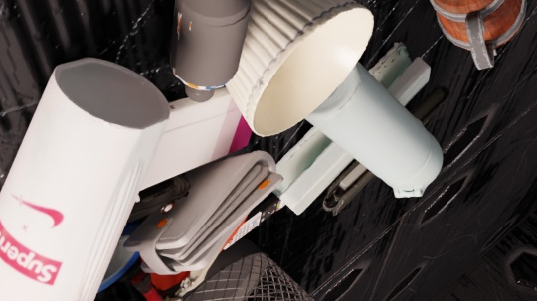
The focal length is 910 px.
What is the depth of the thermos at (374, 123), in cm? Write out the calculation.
Opposite edges: (333, 91), (435, 178)
Actual size parallel to the image plane ≈ 12.3 cm
Apparent size = sqrt((435 - 333)^2 + (178 - 91)^2) = 134 px
Distance from the camera = focal length * actual size / apparent size = 910 * 12.3 / 134 = 83.5 cm
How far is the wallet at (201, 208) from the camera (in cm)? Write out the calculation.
Opposite edges: (262, 150), (149, 272)
Actual size parallel to the image plane ≈ 12.9 cm
Apparent size = sqrt((262 - 149)^2 + (272 - 150)^2) = 166 px
Distance from the camera = focal length * actual size / apparent size = 910 * 12.9 / 166 = 70.7 cm
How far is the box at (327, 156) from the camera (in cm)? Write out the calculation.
Opposite edges: (424, 62), (282, 205)
Actual size parallel to the image plane ≈ 20.6 cm
Apparent size = sqrt((424 - 282)^2 + (205 - 62)^2) = 202 px
Distance from the camera = focal length * actual size / apparent size = 910 * 20.6 / 202 = 92.8 cm
